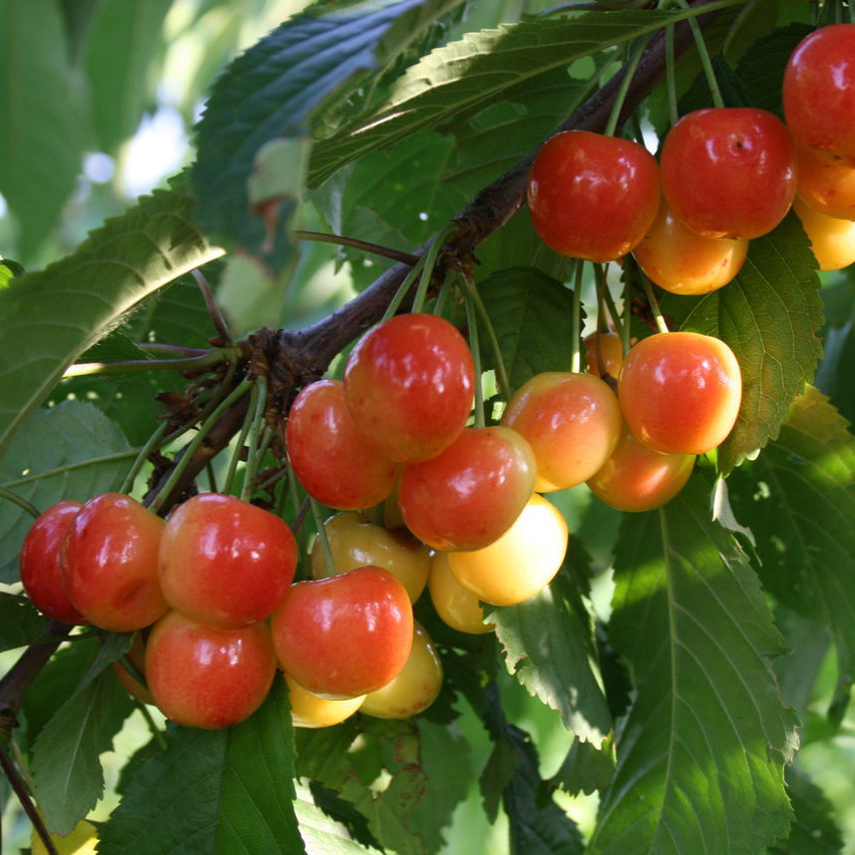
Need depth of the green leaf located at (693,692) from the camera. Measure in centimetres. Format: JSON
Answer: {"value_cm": 28.1}
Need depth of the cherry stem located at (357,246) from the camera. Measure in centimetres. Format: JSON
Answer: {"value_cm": 25.6}
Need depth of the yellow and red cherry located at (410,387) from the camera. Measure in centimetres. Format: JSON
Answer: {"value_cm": 21.4}
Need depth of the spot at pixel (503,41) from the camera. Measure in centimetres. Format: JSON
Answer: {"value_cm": 24.0}
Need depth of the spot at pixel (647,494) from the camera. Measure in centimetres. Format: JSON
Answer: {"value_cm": 25.3}
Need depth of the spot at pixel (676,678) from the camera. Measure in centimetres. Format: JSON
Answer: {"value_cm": 28.4}
